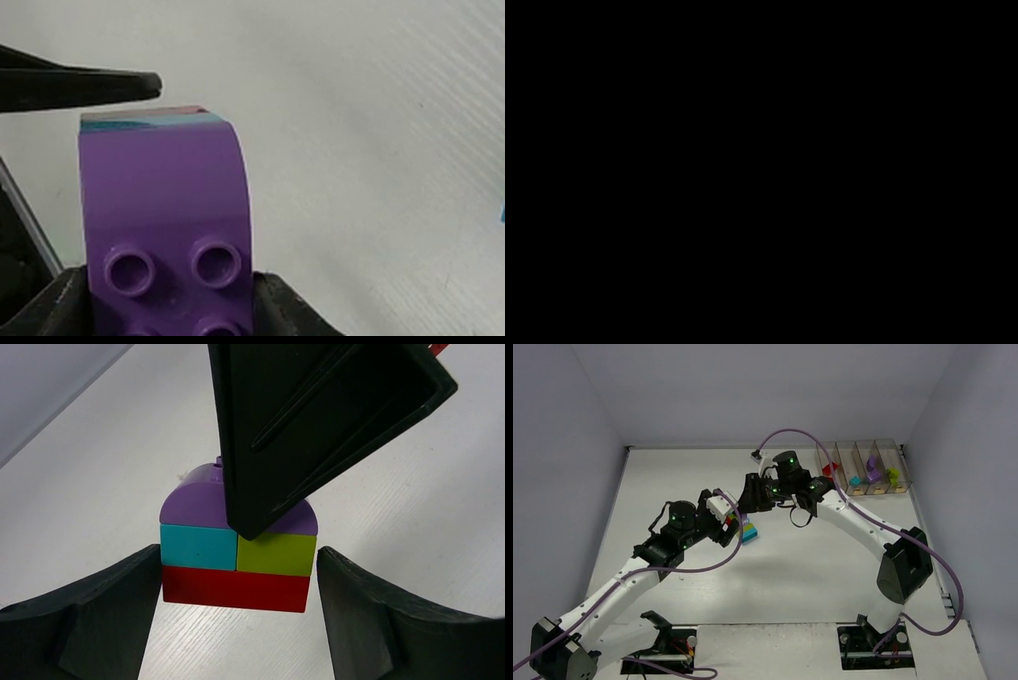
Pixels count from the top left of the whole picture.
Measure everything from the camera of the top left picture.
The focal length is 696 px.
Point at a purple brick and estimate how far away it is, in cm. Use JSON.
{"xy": [166, 271], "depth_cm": 13.2}
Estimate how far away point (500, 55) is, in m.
0.312
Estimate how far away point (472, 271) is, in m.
0.318
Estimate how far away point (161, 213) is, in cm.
13.1
